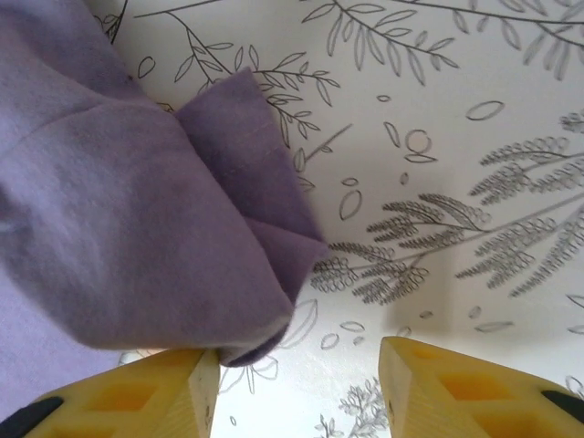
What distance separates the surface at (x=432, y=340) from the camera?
10.0 centimeters
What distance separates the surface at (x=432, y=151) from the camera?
8.9 centimeters
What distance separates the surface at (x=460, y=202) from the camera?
9.0 centimeters
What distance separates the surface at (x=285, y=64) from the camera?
9.3 centimeters
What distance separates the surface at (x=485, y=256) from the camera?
9.2 centimeters
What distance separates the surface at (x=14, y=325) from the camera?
11.5 centimeters
